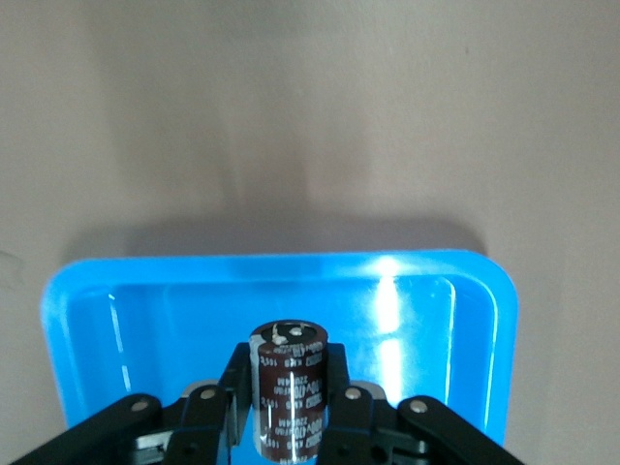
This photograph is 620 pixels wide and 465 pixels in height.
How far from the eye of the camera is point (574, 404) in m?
0.250

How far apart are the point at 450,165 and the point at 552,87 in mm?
66

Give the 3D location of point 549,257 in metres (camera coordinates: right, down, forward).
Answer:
(0.142, 0.012, 0.224)

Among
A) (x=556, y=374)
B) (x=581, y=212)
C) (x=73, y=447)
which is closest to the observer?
(x=73, y=447)

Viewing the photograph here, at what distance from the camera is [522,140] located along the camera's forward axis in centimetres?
20.8

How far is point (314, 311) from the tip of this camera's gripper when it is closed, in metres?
0.073

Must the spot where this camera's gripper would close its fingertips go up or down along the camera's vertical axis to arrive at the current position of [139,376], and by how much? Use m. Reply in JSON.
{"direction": "down", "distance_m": 0.031}

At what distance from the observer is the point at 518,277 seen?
0.749 feet

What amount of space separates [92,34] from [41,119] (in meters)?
0.057

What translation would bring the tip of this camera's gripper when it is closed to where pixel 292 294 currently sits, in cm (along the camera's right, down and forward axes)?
(-0.3, -2.7, 6.8)

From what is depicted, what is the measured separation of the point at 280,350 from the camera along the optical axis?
0.131 m

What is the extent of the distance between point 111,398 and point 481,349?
0.229 m

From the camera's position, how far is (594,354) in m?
0.240

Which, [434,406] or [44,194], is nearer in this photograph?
[434,406]

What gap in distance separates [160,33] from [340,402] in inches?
7.94

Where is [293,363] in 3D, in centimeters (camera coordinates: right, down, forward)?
(-0.7, 4.4, 13.0)

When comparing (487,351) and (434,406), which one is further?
(487,351)

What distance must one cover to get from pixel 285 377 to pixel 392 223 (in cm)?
12.1

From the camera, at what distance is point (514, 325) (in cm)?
20.3

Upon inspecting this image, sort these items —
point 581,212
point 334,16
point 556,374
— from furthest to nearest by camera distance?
point 556,374 → point 581,212 → point 334,16

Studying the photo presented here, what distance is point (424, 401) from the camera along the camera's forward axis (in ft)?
0.368

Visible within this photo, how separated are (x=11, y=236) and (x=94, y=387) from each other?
0.107 m

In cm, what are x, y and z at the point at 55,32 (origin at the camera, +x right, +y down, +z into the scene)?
(-13.9, -11.0, 20.1)

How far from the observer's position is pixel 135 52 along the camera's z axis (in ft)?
0.662

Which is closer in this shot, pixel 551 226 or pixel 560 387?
pixel 551 226

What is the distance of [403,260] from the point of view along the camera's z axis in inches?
7.61

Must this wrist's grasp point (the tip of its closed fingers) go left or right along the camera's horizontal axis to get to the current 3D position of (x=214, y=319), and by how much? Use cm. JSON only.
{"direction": "left", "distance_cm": 5.2}
